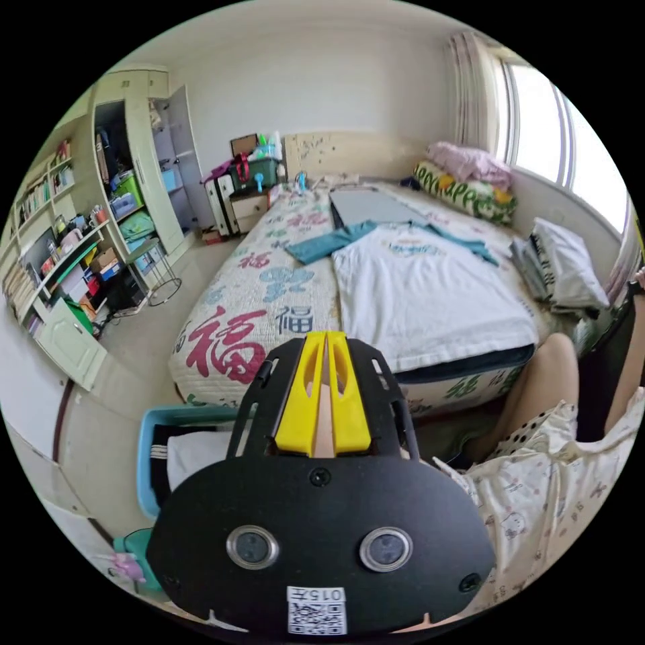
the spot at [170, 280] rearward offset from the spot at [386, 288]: 128.1 cm
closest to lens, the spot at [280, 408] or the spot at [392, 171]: the spot at [280, 408]
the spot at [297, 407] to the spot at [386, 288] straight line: 45.8 cm
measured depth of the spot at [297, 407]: 7.3 cm
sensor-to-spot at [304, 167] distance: 179.4 cm
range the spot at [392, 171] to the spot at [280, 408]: 275.1 cm
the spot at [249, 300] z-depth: 48.6 cm
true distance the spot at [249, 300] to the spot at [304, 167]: 229.9 cm
